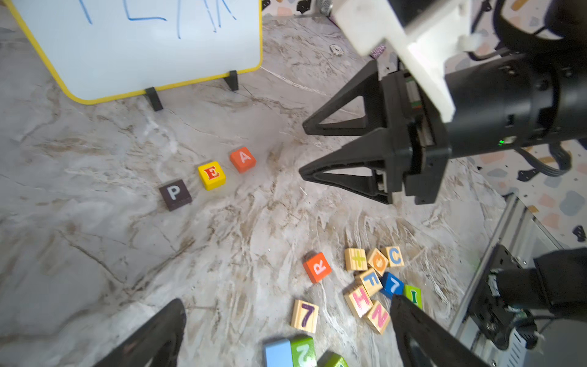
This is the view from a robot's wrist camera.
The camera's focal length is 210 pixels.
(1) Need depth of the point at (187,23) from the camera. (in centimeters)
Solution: 29.8
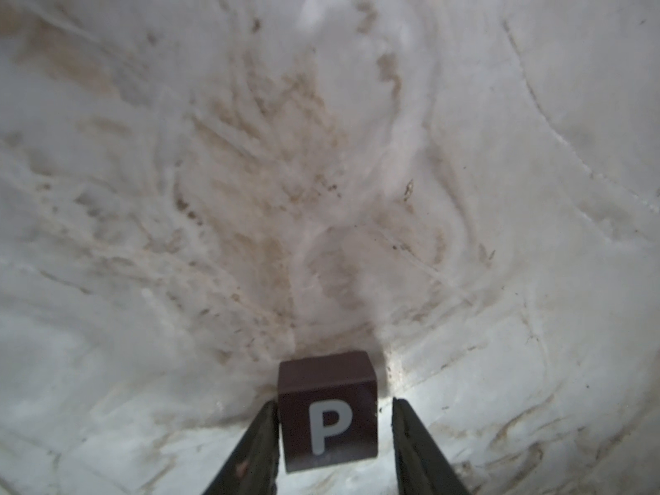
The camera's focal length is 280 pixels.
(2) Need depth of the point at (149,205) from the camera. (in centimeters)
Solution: 7.8
